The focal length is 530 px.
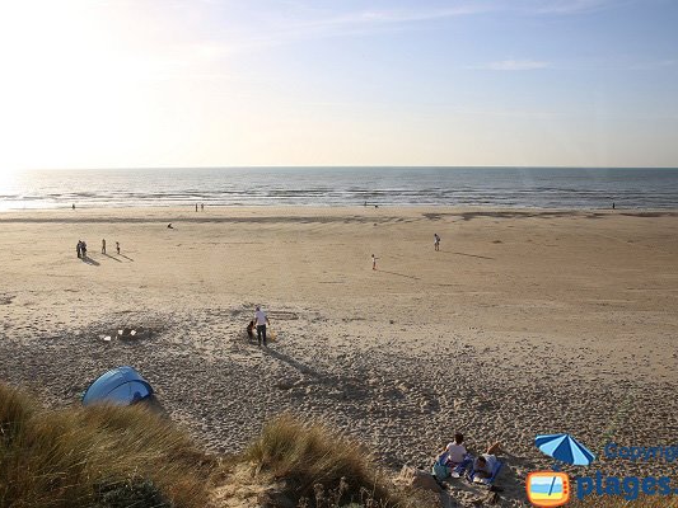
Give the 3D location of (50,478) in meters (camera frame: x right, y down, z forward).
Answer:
(-2.37, 1.84, 4.30)

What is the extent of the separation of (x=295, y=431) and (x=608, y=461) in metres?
5.84

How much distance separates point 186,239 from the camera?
3540 cm

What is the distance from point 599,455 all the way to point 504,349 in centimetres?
534

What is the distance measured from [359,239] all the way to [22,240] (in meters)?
22.3

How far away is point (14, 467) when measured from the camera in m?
4.33

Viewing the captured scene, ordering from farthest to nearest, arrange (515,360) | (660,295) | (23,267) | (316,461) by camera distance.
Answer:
(23,267)
(660,295)
(515,360)
(316,461)

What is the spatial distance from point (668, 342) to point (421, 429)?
9.50 meters

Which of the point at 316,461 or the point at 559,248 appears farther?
the point at 559,248

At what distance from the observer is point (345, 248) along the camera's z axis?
31.8 meters

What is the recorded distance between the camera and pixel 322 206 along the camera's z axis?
213 feet

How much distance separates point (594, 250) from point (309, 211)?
3033 centimetres

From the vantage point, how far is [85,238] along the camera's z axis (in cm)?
3592

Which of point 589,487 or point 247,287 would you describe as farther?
point 247,287

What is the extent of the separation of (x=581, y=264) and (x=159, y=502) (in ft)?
86.0

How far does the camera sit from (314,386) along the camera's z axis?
11842 millimetres

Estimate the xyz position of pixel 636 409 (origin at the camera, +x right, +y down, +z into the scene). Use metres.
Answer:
(6.11, 3.20, 11.04)

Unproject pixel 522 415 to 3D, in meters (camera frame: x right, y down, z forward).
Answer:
(3.64, 3.23, 10.64)

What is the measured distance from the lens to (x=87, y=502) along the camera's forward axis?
14.4 ft

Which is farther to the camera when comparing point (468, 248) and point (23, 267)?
point (468, 248)

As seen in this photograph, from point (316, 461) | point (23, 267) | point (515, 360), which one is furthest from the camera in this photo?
point (23, 267)

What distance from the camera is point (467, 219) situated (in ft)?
155

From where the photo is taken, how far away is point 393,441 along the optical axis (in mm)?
9588
